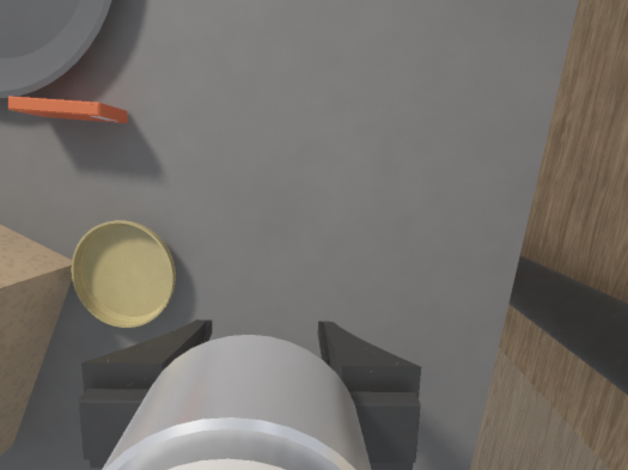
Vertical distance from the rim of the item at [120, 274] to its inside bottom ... 0.8 cm
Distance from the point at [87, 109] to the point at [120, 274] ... 9.1 cm
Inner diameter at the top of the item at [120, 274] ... 5.8 cm
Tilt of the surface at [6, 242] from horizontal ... 90°
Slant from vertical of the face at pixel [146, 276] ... 90°
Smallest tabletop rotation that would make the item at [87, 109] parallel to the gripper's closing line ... 4°
